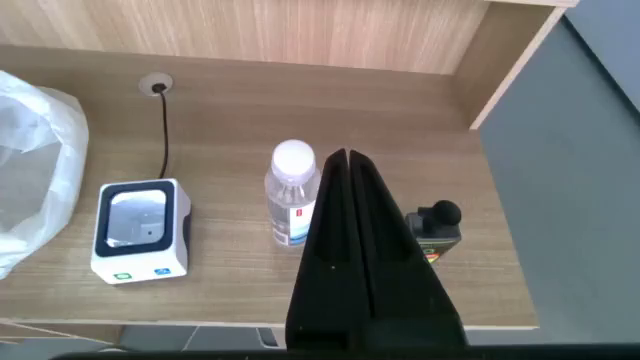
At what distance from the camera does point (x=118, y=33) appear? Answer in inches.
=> Somewhere near 23.0 inches.
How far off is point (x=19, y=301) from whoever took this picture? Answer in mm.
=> About 382 millimeters from the camera.
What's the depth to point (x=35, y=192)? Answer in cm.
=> Point (x=35, y=192) sits about 44.8 centimeters away.
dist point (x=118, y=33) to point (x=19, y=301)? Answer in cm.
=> Estimated: 45.7 centimeters.
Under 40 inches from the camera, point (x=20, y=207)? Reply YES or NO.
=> YES.
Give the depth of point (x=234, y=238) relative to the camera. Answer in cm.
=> 45.1 centimeters, roughly.
